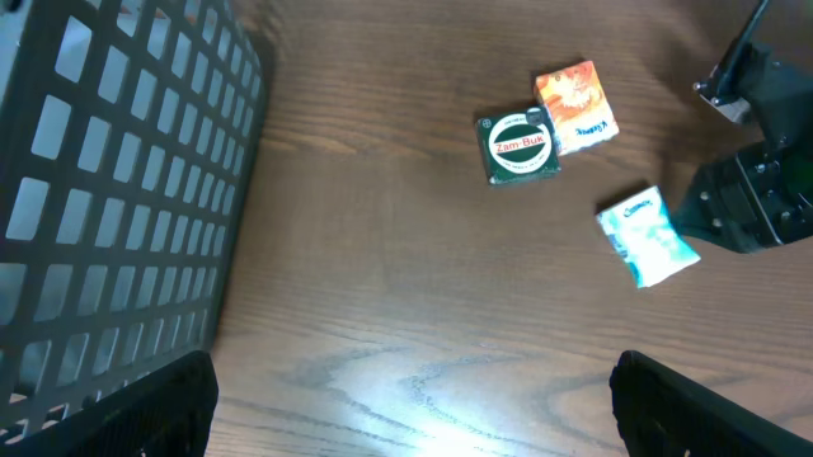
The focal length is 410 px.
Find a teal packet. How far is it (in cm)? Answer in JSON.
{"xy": [653, 249], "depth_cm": 35.7}
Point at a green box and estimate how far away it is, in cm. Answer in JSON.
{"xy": [515, 133], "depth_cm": 37.3}
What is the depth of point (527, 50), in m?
0.408
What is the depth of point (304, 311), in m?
0.391
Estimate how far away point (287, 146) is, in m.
0.412
